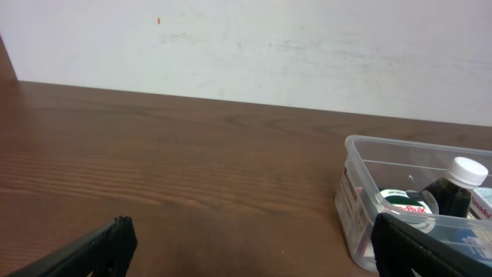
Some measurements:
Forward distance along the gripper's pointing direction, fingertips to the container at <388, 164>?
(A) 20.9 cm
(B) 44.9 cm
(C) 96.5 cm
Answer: A
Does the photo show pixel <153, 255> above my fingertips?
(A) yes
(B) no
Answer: B
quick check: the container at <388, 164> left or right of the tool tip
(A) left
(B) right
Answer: B
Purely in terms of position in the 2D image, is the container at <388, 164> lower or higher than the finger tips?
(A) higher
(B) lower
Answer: A
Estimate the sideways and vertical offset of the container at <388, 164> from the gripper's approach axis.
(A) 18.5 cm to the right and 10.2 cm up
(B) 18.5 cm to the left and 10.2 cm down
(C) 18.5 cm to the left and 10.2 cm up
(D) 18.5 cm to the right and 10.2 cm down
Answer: D
